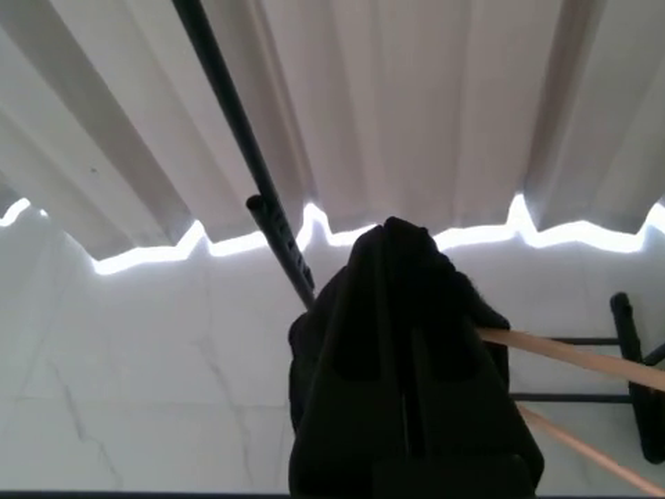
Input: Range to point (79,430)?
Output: about 1.236 metres
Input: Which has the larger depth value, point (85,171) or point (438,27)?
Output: point (85,171)
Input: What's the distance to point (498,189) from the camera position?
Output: about 1.078 metres
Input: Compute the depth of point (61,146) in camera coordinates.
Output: about 1.053 metres
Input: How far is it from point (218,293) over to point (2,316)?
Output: about 0.698 metres
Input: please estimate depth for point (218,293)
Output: about 1.351 metres
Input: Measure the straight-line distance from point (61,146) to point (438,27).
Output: about 0.864 metres
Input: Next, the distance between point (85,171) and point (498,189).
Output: about 1.006 metres
